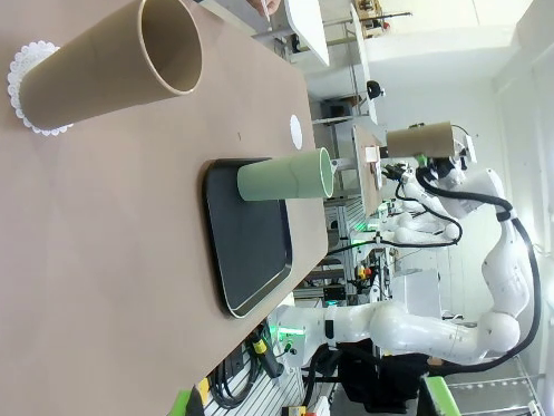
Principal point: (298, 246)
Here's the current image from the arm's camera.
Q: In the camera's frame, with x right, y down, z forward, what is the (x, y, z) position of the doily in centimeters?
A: [-25.0, -18.2, 29.5]
